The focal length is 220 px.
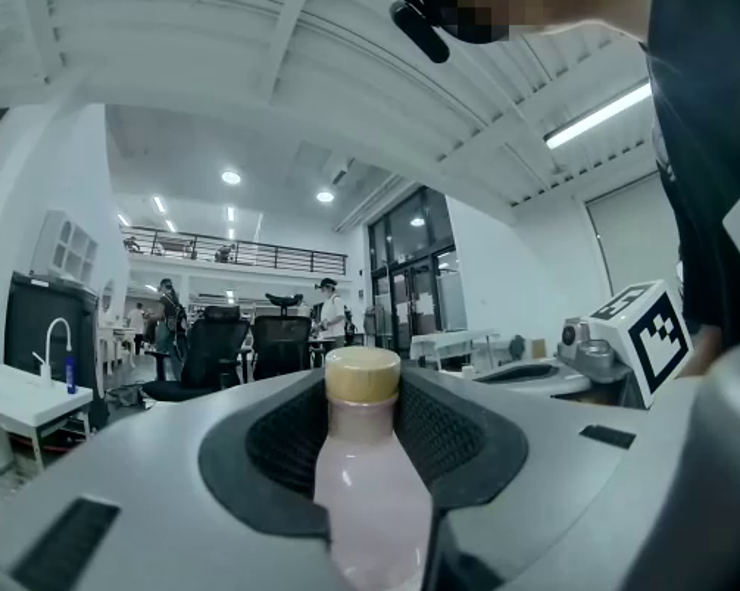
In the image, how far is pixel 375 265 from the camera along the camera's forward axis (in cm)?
720.4

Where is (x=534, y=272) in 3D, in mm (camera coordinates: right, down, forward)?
(2626, -288, 3080)

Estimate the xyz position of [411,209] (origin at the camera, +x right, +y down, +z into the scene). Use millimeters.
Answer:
(1189, -2410, 5868)

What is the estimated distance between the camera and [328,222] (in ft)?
26.07

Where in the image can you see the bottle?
[364, 482]

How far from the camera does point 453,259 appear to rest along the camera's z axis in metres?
4.76

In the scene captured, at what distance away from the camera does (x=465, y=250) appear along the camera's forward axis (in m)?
4.14

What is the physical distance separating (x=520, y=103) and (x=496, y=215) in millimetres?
1882

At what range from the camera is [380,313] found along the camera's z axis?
6.83 meters

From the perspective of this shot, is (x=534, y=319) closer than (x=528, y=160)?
No

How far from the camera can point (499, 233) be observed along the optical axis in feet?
11.57

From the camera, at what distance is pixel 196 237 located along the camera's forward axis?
5595 millimetres

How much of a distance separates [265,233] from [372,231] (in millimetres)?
3707

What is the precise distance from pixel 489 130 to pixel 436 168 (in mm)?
670

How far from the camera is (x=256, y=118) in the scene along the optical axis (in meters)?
1.17

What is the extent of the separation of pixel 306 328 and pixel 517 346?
3.04 meters

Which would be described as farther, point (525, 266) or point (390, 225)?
point (390, 225)

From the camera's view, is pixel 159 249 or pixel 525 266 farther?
pixel 159 249
